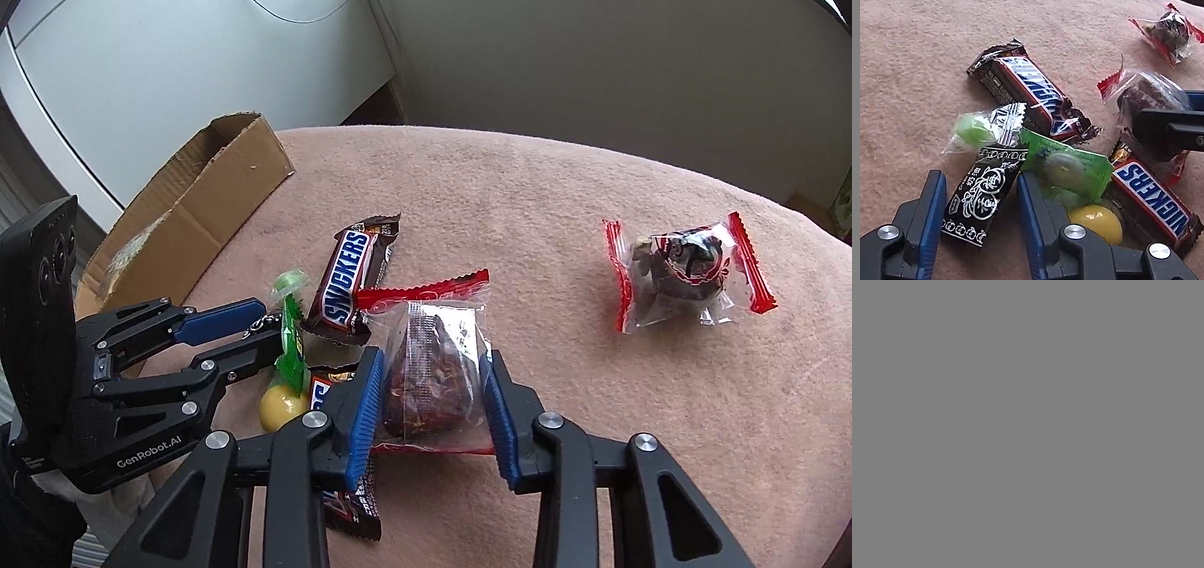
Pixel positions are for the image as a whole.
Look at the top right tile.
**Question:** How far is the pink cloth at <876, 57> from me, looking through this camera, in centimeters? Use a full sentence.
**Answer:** The z-distance from the camera to the pink cloth at <876, 57> is 15.1 cm.

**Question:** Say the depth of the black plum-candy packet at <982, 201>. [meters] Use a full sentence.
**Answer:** Relative to the camera, the black plum-candy packet at <982, 201> sits at a depth of 0.111 m.

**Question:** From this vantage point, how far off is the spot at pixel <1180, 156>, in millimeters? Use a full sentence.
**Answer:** From the lens, the spot at pixel <1180, 156> is about 140 mm away.

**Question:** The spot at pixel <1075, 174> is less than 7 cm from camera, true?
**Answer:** No

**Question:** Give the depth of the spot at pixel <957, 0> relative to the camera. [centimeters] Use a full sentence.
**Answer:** In camera coordinates, the spot at pixel <957, 0> has a depth of 19.7 cm.

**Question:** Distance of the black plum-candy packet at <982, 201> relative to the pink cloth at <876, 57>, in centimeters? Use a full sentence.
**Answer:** The actual distance between the pink cloth at <876, 57> and the black plum-candy packet at <982, 201> is close to 11.3 cm.

